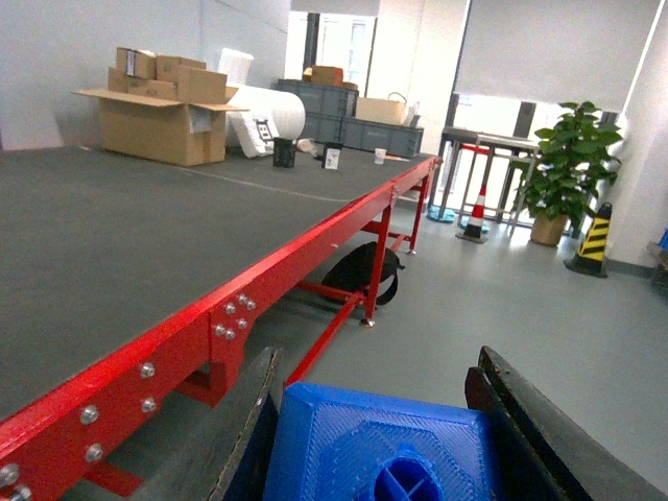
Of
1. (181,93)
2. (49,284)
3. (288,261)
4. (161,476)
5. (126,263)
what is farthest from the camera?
(181,93)

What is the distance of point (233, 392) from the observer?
3.25 inches

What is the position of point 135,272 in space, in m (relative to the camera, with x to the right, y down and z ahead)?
(-0.376, 0.025, 0.766)

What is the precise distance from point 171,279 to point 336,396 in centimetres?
74.7

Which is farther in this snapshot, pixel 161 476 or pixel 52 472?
pixel 52 472

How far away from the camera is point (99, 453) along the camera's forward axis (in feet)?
1.59

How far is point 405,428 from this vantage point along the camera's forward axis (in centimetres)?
7.1

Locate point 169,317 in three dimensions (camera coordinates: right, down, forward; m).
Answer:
(-0.256, 0.088, 0.627)

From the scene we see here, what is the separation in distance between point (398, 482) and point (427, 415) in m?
0.01

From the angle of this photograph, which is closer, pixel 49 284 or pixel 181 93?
pixel 49 284

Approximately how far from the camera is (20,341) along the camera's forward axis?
0.54 meters

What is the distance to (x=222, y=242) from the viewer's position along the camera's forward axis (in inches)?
38.17

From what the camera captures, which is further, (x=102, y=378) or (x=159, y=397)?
(x=159, y=397)

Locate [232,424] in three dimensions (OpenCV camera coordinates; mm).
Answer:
(-19, 28, 72)

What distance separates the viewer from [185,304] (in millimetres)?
676

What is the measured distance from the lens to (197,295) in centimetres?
70.3

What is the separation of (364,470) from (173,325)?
1.971 ft

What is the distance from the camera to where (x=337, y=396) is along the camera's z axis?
0.08 m

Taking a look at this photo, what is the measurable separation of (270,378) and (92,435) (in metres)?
0.50

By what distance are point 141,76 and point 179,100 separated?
20.2 centimetres

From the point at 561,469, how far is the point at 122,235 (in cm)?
102.0

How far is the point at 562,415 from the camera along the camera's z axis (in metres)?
0.08

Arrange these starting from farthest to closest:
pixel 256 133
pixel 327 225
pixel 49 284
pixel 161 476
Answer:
pixel 256 133, pixel 327 225, pixel 49 284, pixel 161 476
